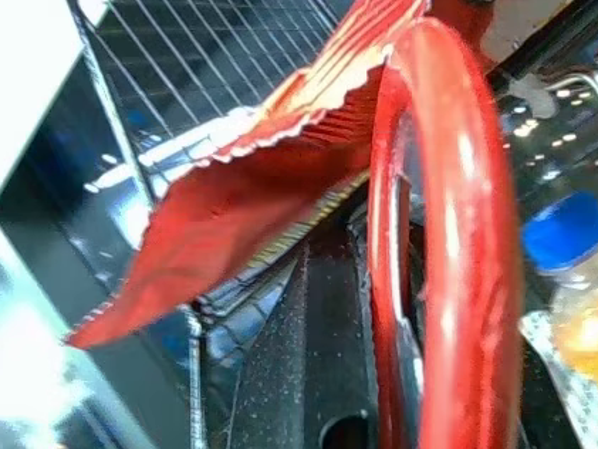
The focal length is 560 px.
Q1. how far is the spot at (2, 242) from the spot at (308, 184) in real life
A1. Around 113.3 centimetres.

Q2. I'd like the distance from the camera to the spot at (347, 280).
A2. Around 7.1 centimetres.

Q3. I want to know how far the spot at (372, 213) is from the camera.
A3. Around 6.8 centimetres.

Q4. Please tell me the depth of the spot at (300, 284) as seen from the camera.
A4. Around 7.0 centimetres.

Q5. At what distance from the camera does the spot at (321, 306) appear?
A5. Around 6.7 centimetres.

